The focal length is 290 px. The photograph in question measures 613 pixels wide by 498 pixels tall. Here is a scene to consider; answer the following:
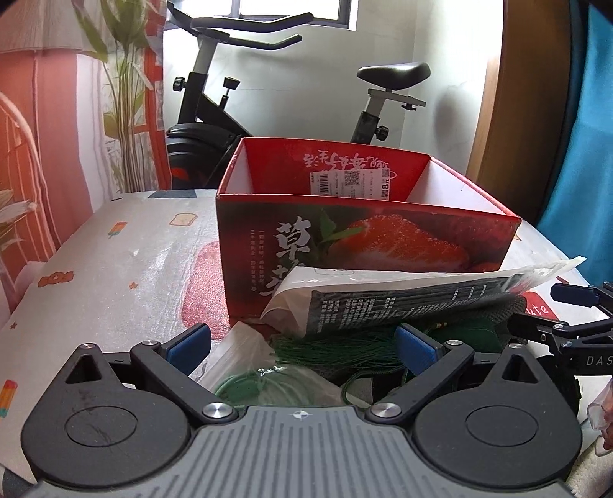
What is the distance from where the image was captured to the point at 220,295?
0.296m

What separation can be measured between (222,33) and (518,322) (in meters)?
0.953

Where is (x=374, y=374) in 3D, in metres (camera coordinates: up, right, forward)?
(-0.082, 0.051, 0.187)

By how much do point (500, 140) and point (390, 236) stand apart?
0.635m

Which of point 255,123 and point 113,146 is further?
point 255,123

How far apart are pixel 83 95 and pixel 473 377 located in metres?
0.590

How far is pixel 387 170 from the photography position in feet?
1.381

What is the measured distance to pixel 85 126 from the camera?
13.94 inches

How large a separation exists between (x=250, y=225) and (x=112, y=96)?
500 millimetres

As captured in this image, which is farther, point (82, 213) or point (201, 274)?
point (82, 213)

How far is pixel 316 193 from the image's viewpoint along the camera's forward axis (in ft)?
1.414

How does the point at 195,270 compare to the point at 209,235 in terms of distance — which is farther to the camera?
the point at 209,235

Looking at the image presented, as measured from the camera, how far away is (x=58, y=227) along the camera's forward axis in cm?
32.9

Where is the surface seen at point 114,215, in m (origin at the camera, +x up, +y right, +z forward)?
(0.077, -0.336, 0.429)

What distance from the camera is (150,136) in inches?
24.54

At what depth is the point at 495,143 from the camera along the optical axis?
579mm

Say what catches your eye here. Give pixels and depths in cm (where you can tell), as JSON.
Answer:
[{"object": "red strawberry box", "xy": [364, 238], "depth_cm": 22.9}, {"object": "printed curtain", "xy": [58, 134]}, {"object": "exercise bike", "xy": [230, 115]}, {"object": "light green cord coil", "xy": [245, 379]}]

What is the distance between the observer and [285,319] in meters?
0.184
